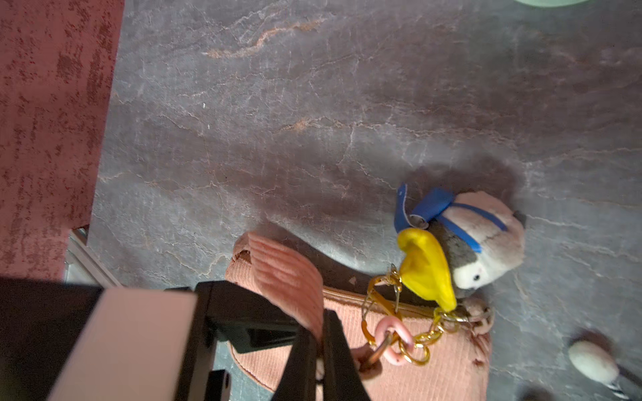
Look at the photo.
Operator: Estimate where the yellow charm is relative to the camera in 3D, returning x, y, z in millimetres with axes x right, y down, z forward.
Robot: (72, 47, 150)
